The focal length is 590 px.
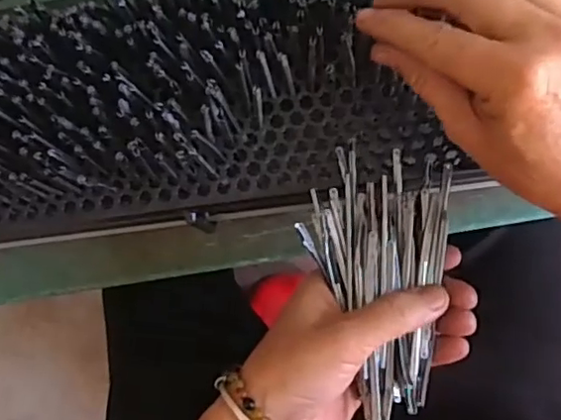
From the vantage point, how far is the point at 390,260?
12.71 inches

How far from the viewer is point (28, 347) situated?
3.425ft

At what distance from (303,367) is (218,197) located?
0.110 metres

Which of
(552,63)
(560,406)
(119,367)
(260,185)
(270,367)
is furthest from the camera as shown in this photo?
(119,367)

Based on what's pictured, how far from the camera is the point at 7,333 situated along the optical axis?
40.95 inches

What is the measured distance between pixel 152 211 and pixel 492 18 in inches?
7.99

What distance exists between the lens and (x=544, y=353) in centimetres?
44.3

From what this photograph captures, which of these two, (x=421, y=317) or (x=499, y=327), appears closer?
(x=421, y=317)

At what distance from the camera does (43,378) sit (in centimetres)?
106.8

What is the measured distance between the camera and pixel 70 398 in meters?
1.060

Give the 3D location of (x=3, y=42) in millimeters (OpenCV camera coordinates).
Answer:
(-156, -94, 320)

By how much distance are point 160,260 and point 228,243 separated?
53 millimetres

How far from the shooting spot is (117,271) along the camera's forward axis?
0.428m

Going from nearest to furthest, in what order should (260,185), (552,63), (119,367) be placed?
(552,63), (260,185), (119,367)

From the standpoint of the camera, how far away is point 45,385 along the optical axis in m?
1.075

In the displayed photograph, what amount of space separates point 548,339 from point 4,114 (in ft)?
1.302

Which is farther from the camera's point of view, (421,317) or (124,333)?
(124,333)

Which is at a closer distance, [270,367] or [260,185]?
[270,367]

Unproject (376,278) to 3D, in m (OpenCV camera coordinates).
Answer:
(0.049, 0.037, 0.319)

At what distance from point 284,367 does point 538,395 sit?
0.762ft

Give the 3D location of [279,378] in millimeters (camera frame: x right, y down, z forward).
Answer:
(-2, 83, 292)

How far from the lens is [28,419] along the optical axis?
1.086 m
